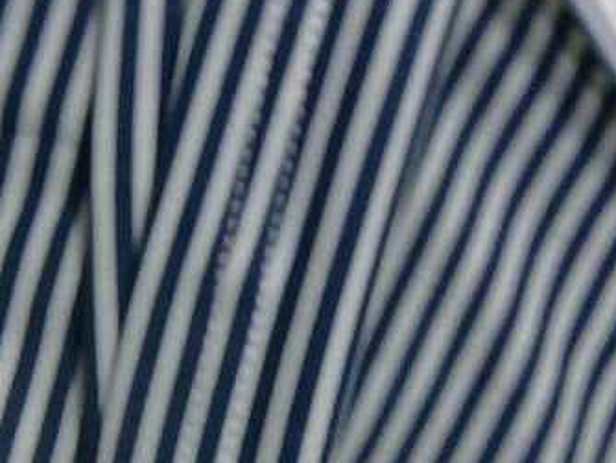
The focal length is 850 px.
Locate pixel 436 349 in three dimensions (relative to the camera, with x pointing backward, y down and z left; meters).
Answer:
(-0.150, 0.021, -0.022)

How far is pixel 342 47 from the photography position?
141 mm

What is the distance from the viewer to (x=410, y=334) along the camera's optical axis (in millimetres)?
150

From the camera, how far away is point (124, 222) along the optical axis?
0.144 m

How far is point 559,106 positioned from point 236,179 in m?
0.060

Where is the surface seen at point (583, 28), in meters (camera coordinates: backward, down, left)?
(-0.150, -0.035, -0.048)

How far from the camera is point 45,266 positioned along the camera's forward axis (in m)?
0.148

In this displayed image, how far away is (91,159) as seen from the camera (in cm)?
14.6

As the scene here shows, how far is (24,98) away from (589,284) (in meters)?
0.104

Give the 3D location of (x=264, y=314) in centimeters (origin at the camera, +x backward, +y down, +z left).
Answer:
(-14.0, 1.4, 0.7)

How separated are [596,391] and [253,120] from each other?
0.078m

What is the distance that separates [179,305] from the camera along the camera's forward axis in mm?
140

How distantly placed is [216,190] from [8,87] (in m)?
0.041

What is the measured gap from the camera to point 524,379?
149 mm

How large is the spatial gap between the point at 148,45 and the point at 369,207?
4.6 cm

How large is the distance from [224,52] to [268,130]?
0.015m

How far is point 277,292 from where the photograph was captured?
140mm

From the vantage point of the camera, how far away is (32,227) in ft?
0.485
